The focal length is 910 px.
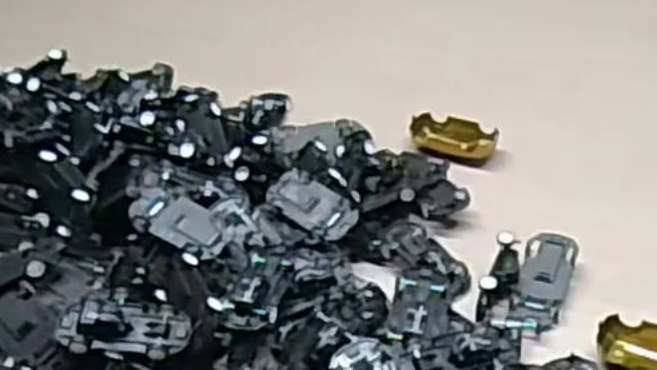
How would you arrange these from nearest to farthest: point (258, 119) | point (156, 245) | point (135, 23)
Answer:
1. point (156, 245)
2. point (258, 119)
3. point (135, 23)

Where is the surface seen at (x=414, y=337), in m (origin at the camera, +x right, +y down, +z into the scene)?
(0.045, 0.079, 0.469)

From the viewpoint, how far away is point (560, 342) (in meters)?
0.49

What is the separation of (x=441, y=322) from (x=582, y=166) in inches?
7.87

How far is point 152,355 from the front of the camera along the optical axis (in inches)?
19.11

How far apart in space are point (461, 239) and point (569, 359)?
0.12 meters

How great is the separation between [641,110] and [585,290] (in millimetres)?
202

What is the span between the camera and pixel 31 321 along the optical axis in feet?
1.64

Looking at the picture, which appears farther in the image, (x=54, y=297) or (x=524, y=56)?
(x=524, y=56)

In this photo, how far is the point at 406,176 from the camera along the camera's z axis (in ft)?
1.96

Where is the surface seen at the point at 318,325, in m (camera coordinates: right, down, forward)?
(-0.005, 0.076, 0.492)

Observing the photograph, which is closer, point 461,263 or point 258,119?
point 461,263

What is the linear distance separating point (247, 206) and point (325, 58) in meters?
0.24

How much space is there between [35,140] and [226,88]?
17.2 centimetres

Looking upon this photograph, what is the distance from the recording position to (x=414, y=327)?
1.553 feet

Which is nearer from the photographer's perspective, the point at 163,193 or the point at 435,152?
the point at 163,193

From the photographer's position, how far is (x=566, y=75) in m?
0.72

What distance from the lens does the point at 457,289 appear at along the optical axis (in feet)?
1.75

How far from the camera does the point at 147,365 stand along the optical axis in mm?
488

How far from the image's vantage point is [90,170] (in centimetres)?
58.9

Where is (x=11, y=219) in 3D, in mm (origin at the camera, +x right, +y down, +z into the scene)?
(-186, 21, 571)

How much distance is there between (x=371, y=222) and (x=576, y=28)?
12.70 inches

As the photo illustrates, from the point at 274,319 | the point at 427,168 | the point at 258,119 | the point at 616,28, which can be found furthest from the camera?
the point at 616,28
